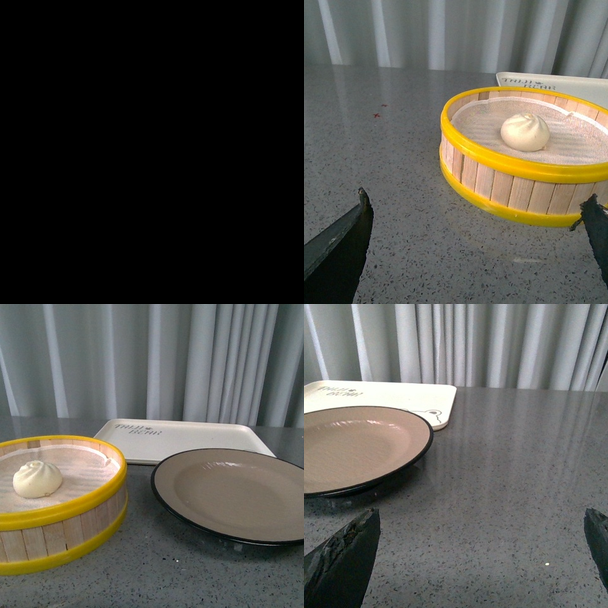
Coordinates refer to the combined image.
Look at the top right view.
Which is closer to the gripper's jaws: the bun at (525, 132), or the basket at (535, 190)? Reply in plain English.
Answer:
I'd say the basket.
